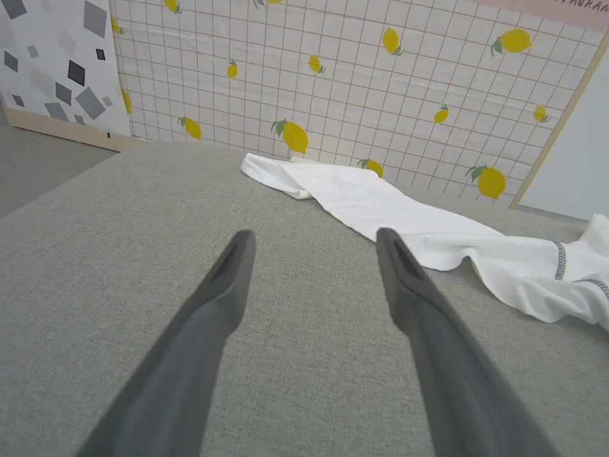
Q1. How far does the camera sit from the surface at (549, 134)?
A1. Around 794 millimeters

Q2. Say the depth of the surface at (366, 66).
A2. Around 800 millimeters

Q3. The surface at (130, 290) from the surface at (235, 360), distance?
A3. Around 95 millimeters

